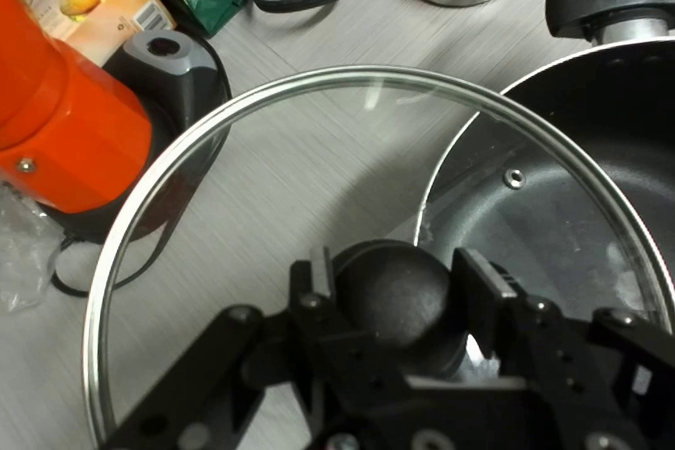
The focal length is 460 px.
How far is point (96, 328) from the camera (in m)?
0.20
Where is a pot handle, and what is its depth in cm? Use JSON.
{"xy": [599, 20], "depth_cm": 25.2}
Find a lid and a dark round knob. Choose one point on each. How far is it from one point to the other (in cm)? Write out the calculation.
Lid: pixel (344, 130), depth: about 36.8 cm
Dark round knob: pixel (394, 279), depth: about 16.0 cm
Offset in the image plane: about 9.5 cm
Depth offset = 36.8 - 16.0 = 20.8 cm
Total distance = sqrt(offset in the image plane^2 + depth offset^2) = sqrt(9.5^2 + 20.8^2) = 22.9 cm
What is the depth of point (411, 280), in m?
0.16
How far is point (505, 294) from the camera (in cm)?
13.3
